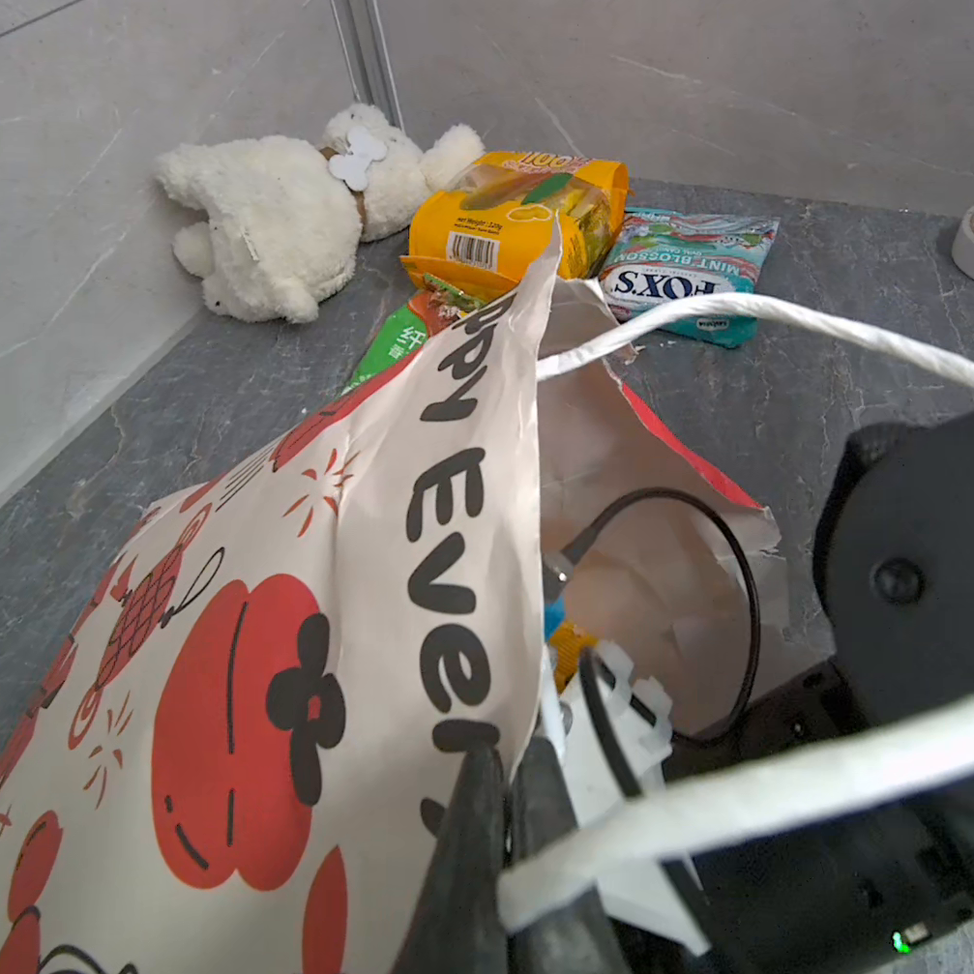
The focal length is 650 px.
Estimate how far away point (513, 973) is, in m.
0.062
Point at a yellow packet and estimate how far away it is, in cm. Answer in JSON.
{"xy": [483, 224], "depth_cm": 50.7}
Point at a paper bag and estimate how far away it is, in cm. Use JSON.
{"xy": [186, 866], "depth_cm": 12.3}
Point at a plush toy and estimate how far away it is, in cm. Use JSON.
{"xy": [289, 196], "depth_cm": 52.0}
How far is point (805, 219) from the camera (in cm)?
57.7
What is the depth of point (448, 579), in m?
0.115
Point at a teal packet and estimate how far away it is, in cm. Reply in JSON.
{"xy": [676, 257], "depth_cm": 50.5}
